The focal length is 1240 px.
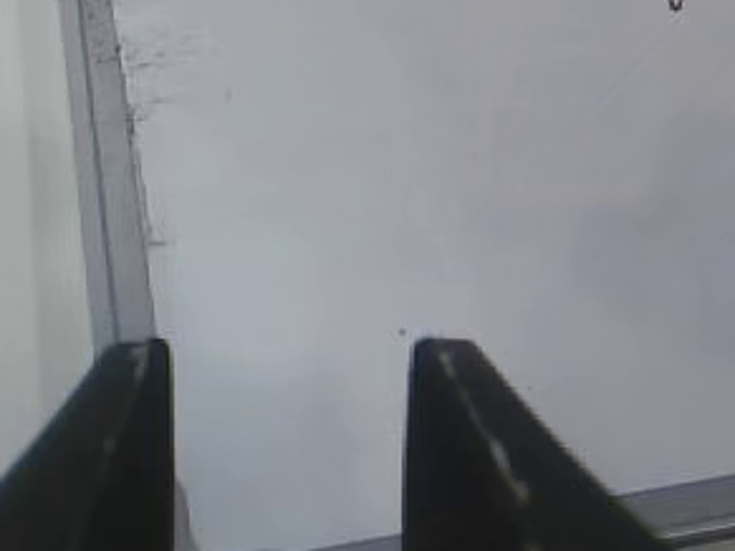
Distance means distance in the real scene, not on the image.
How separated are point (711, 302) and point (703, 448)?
0.142 feet

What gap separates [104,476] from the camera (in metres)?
0.091

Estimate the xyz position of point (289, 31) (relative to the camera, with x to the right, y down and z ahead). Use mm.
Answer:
(-25, -79, 400)

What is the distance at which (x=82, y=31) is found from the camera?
1.309 feet

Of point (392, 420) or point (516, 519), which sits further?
point (392, 420)

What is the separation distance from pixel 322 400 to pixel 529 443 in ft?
0.773

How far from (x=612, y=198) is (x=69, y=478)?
29.6 centimetres

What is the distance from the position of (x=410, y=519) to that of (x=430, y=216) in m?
0.251

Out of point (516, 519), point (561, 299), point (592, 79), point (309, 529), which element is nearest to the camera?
point (516, 519)

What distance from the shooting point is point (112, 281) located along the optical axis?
0.350 metres

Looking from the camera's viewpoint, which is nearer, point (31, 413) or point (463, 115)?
point (31, 413)

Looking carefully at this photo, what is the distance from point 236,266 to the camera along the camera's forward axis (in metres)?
0.353

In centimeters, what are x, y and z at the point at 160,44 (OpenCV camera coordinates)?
(-6.7, -7.5, 39.6)

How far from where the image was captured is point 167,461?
0.115m

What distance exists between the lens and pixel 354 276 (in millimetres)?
352

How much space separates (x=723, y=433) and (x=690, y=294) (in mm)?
40

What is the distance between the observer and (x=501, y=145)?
378 mm

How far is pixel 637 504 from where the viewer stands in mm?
322

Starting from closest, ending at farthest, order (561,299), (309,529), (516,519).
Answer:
(516,519) < (309,529) < (561,299)

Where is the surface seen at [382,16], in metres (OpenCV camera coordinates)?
(0.005, -0.085, 0.405)

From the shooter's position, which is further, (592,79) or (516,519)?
(592,79)

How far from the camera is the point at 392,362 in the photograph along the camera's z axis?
0.339 m

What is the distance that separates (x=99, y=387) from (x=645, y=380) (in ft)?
0.831
